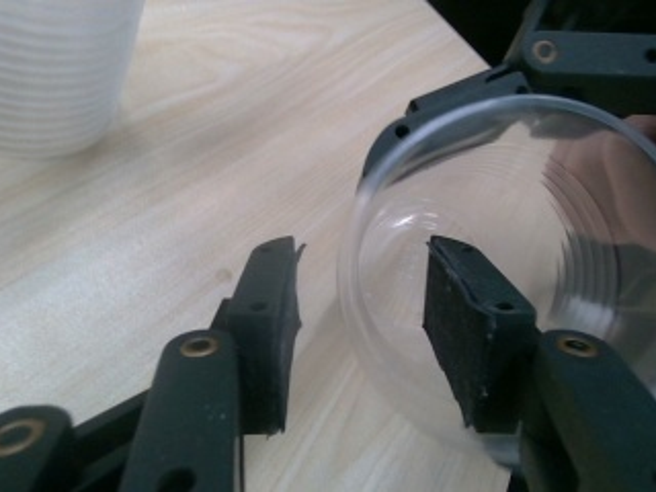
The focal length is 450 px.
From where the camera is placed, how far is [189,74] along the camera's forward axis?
0.715 ft

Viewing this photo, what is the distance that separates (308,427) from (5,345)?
0.10m

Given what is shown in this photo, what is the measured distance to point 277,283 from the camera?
8.5 centimetres

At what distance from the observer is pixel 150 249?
0.16 metres

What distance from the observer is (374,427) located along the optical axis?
0.575ft

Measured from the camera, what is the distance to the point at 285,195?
21.2 centimetres

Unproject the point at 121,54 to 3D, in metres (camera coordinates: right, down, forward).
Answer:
(-0.070, -0.065, 0.148)

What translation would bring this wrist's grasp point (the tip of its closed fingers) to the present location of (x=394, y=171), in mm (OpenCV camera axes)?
(7, -24, -15)

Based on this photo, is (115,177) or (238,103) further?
(238,103)

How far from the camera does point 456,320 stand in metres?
0.09

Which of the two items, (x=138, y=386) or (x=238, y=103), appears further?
(x=238, y=103)

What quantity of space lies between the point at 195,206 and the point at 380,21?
26.9 centimetres

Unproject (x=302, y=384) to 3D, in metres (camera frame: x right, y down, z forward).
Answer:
(-0.010, 0.052, 0.168)

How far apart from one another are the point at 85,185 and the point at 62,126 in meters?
0.02

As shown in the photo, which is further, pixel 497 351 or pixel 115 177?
pixel 115 177

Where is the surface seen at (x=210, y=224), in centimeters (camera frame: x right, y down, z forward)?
(-4.8, -0.9, 18.1)

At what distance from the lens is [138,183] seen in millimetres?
173

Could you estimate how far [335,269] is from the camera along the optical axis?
206 millimetres

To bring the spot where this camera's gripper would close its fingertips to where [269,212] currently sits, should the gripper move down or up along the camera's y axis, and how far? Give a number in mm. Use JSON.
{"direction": "up", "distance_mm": 23}

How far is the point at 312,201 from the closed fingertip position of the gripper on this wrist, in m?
0.11

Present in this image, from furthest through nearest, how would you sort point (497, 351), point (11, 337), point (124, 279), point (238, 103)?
point (238, 103) > point (124, 279) > point (11, 337) > point (497, 351)

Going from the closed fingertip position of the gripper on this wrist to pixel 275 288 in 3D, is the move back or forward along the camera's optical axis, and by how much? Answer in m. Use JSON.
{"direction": "back", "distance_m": 0.031}

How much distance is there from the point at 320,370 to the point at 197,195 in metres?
0.09

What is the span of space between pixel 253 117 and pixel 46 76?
10.7 centimetres

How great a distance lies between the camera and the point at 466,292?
8.1 centimetres

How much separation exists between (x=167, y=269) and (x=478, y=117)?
11.8cm

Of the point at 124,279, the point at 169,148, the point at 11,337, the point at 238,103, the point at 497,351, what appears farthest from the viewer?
the point at 238,103
